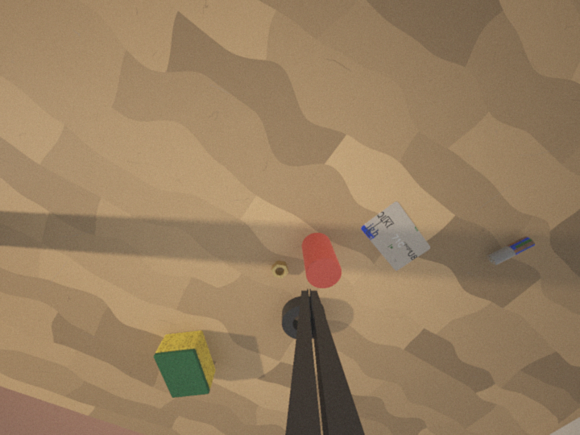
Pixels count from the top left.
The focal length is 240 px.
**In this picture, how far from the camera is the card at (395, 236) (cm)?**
30.6cm or so.

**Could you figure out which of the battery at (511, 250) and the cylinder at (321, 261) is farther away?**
The battery.

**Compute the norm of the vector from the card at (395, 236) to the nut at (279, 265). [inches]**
The distance is about 6.0in.

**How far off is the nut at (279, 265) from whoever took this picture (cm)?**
I'd estimate 30.7cm.

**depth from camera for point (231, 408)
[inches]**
That's 16.6in.

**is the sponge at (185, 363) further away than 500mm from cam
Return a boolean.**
false

